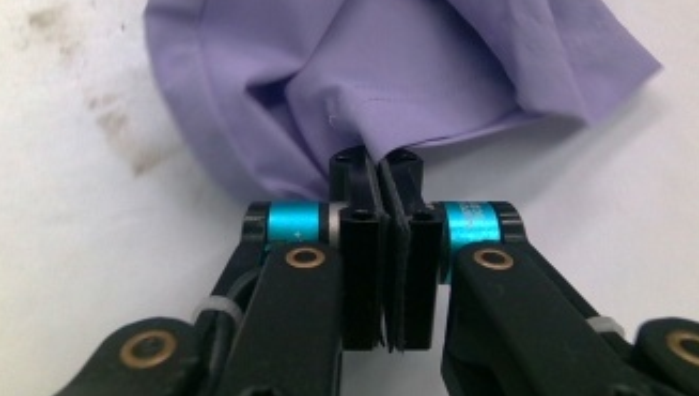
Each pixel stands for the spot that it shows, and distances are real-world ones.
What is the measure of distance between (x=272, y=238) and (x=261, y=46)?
0.054 meters

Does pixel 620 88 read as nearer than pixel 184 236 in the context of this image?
No

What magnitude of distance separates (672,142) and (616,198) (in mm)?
29

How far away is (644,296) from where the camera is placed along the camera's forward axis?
112mm

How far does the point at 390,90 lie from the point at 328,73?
0.056 feet

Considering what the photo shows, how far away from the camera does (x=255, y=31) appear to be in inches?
4.42

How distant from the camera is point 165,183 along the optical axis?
117 mm

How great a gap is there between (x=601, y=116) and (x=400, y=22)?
0.210 feet

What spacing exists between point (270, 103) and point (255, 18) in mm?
21

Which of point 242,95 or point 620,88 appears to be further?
point 620,88

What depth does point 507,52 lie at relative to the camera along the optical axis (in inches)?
4.89

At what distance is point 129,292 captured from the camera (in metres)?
0.104

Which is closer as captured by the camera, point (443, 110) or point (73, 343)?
point (73, 343)

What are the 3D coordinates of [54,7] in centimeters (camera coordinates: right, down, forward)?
(-9.6, -6.2, 14.4)

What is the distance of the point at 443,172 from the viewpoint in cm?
11.5

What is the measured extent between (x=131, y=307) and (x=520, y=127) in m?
0.108

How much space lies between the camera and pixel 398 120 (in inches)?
4.37

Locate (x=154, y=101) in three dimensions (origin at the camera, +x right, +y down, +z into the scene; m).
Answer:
(-0.055, -0.027, 0.129)

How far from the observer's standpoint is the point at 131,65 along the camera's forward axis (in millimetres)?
135

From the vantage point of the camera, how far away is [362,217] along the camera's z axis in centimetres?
8.3

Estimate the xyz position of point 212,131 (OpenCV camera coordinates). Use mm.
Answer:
(-30, -15, 100)
